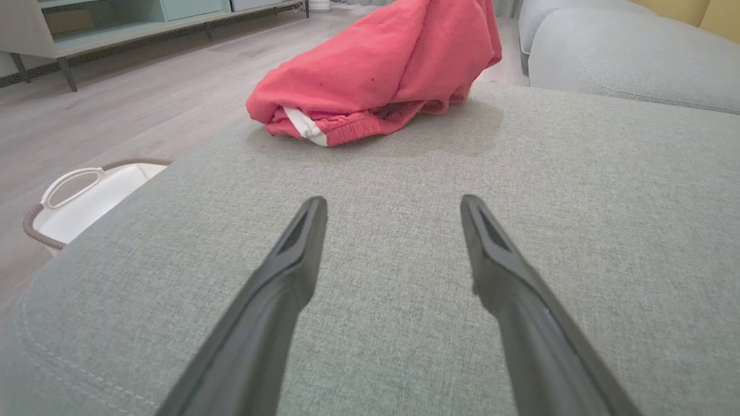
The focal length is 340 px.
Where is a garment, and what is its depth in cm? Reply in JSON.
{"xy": [399, 66], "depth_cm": 27.6}
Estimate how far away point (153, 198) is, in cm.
24.6
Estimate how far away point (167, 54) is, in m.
1.79
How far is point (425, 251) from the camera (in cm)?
20.1
